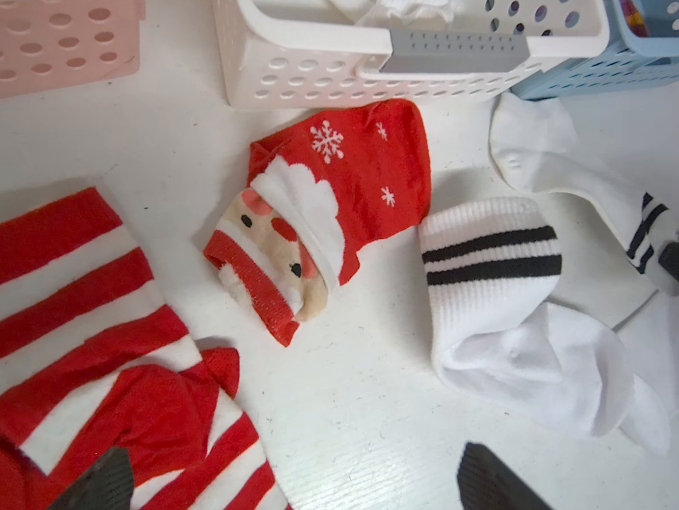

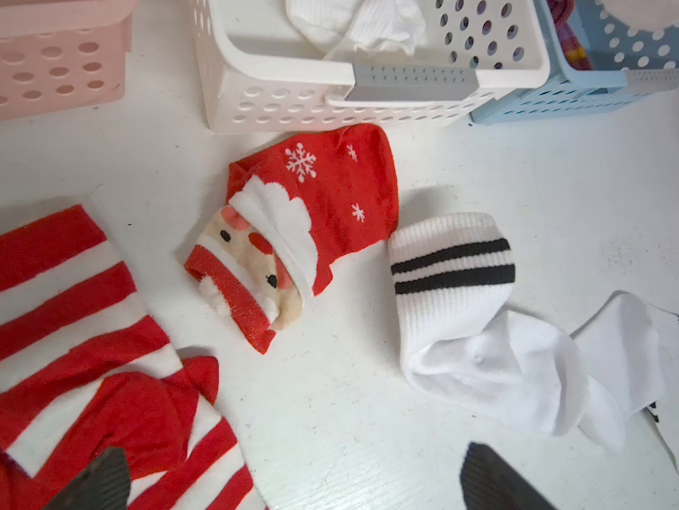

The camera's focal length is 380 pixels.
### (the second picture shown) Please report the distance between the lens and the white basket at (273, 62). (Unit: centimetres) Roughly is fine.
17cm.

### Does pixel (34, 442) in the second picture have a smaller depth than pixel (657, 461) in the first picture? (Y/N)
Y.

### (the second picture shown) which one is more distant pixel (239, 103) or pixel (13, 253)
Pixel (239, 103).

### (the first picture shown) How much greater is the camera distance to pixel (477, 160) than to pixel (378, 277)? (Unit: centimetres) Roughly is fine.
5cm.

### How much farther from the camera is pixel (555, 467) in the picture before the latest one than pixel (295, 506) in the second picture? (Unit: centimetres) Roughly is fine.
7cm.

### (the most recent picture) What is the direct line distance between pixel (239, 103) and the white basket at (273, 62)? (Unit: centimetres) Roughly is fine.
4cm.

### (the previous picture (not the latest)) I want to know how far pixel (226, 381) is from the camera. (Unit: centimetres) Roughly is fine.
19cm.

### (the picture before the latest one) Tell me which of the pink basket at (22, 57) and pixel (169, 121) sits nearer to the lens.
The pink basket at (22, 57).

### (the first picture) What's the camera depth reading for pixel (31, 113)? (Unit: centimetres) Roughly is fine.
18cm.

